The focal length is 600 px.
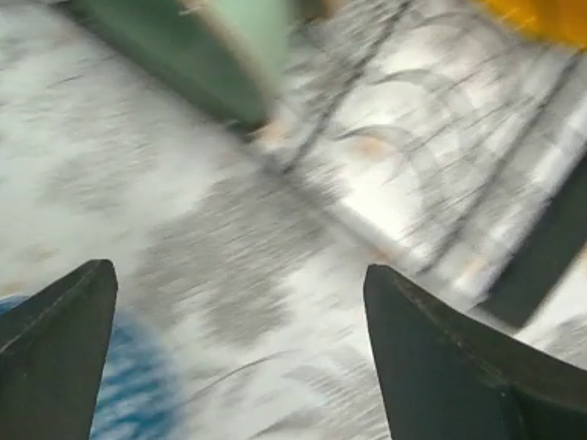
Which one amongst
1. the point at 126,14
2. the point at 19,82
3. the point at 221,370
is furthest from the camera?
the point at 221,370

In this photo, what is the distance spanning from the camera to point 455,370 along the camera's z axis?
89 mm

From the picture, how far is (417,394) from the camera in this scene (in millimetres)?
108

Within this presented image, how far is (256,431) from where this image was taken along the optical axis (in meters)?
0.341

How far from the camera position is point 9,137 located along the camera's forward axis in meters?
0.308

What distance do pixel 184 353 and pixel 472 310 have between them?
164 mm

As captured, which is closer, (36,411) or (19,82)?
(36,411)

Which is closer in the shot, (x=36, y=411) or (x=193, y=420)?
(x=36, y=411)

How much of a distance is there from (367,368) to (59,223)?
18.9 cm

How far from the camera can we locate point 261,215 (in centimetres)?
33.0

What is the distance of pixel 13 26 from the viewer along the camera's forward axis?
303 mm

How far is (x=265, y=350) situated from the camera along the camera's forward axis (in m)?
0.337

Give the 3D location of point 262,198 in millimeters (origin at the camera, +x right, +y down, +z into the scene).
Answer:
(-17, -12, 330)

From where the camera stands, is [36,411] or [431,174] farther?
[431,174]

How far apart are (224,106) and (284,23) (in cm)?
4.9

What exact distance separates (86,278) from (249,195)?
0.204 meters

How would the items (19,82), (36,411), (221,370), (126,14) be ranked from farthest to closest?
(221,370)
(19,82)
(126,14)
(36,411)

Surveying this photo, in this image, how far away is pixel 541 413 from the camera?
6.5cm

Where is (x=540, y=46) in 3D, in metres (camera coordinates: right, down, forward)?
(0.137, -0.097, 0.343)

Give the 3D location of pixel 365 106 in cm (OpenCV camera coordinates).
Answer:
(3.9, -6.2, 33.2)

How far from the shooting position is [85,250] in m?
0.319

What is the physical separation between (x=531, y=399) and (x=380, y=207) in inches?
10.59

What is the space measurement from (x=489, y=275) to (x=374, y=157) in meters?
0.095
